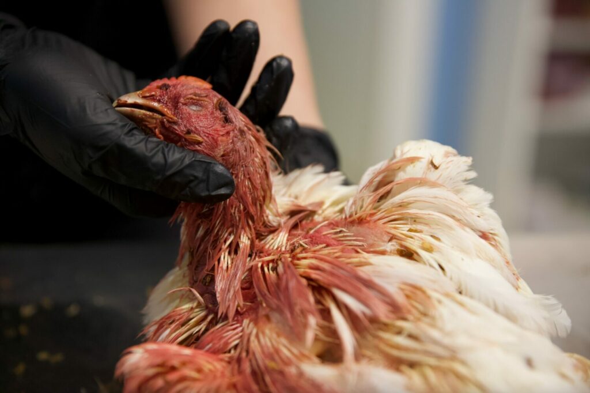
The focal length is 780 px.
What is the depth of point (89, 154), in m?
0.382
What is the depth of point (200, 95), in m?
0.385
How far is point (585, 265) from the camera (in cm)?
50.7
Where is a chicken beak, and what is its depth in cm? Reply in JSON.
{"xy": [142, 109], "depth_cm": 38.5}
